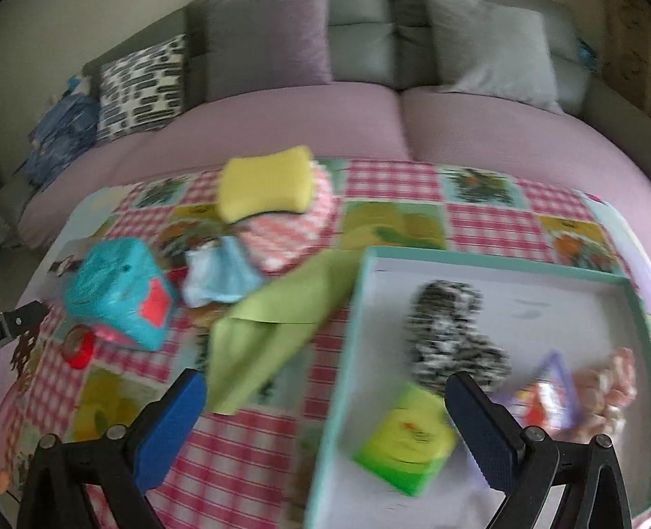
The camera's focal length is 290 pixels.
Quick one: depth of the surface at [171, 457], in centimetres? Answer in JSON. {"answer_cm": 6.9}
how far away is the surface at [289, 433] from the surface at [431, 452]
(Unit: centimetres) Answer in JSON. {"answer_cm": 9.9}
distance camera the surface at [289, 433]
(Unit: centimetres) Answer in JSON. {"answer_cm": 17.7}
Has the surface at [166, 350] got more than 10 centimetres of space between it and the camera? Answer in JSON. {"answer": true}
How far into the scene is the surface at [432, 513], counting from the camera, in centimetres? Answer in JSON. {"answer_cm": 12.2}
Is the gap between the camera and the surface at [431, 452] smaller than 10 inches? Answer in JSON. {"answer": true}
